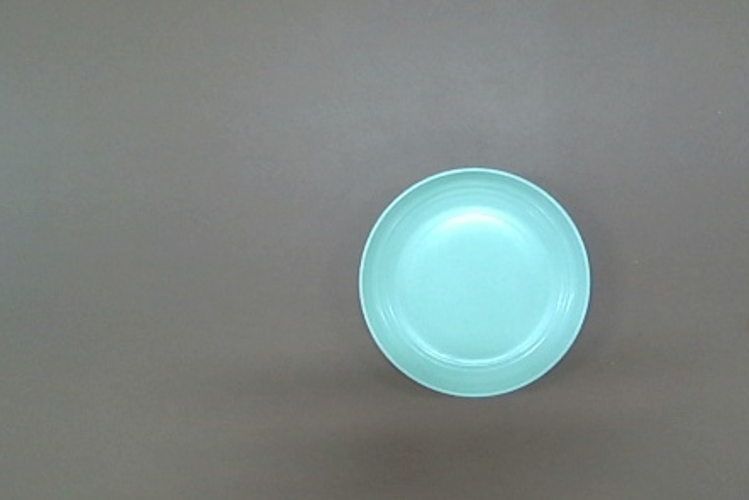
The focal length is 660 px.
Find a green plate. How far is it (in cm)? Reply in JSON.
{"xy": [475, 270], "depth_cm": 57.7}
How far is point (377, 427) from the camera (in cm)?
60.0
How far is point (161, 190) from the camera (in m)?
0.58
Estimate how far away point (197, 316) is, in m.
0.59
